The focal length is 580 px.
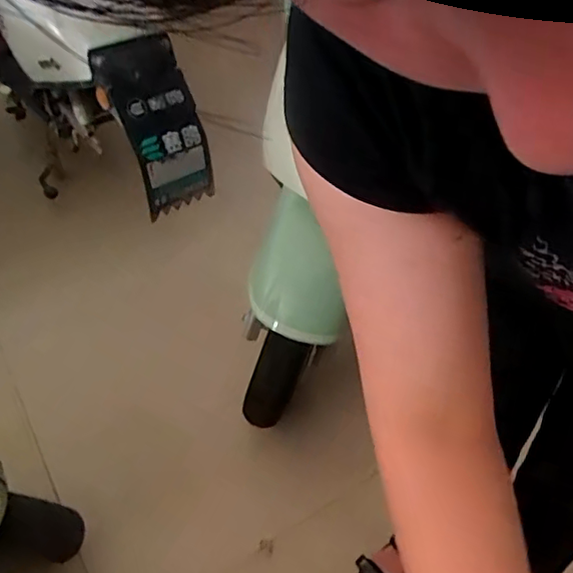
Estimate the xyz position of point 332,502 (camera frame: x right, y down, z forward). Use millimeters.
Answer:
(87, 411, 1097)

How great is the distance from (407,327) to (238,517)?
1.82 metres

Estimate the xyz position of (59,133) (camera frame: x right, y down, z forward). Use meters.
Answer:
(-0.669, -0.450, 1.697)

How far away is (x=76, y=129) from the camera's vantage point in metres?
1.59

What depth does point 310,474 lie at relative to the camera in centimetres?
110.6

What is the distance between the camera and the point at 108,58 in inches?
54.84

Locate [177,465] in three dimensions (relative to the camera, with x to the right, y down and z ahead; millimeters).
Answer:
(-343, 564, 1817)

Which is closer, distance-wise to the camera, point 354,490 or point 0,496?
point 0,496

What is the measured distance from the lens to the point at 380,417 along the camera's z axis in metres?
0.34

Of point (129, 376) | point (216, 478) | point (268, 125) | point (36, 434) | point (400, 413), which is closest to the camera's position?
point (400, 413)

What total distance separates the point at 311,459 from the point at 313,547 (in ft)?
0.52

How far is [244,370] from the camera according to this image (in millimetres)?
2167

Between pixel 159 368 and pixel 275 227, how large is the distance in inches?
39.47

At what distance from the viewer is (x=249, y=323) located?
117.1cm

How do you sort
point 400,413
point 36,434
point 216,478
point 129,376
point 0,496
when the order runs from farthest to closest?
point 216,478, point 129,376, point 36,434, point 0,496, point 400,413

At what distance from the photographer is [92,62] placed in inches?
54.04

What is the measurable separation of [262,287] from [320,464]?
37.7 centimetres

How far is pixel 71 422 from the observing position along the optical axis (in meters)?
1.47

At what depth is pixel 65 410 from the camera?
1450mm

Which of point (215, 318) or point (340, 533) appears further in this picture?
point (215, 318)

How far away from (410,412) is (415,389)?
0.046 ft

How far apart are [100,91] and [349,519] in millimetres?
1104

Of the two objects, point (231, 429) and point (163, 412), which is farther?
point (231, 429)
